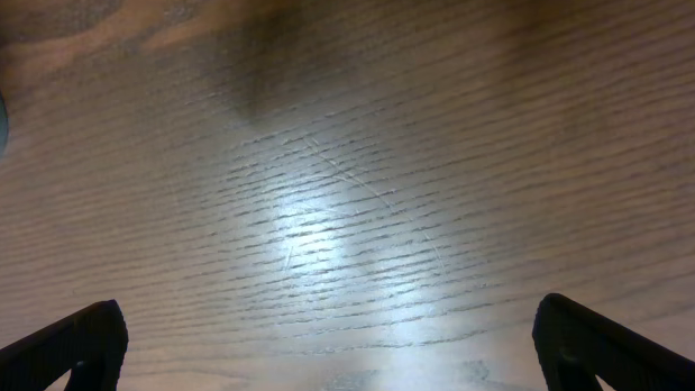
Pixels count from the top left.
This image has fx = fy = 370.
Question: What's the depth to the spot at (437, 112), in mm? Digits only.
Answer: 135

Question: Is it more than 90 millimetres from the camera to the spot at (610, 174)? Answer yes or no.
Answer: yes

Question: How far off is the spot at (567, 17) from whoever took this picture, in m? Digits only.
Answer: 0.118

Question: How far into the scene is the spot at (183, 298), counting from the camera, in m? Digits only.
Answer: 0.190

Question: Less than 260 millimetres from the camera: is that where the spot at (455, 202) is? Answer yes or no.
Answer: yes

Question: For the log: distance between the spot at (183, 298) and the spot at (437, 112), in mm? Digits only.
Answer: 157

